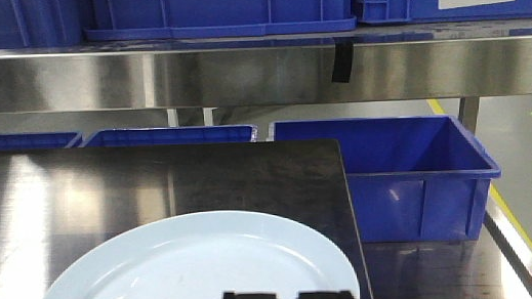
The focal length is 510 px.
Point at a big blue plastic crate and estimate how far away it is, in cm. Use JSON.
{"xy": [436, 193], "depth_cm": 102.6}
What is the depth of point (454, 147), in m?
1.169
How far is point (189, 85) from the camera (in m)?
0.503
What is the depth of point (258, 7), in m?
0.707
